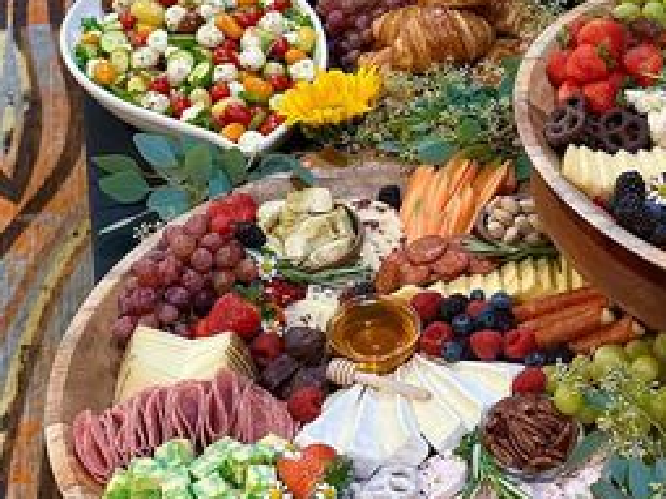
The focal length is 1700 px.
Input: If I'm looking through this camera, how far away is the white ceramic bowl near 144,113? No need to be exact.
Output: about 195 cm
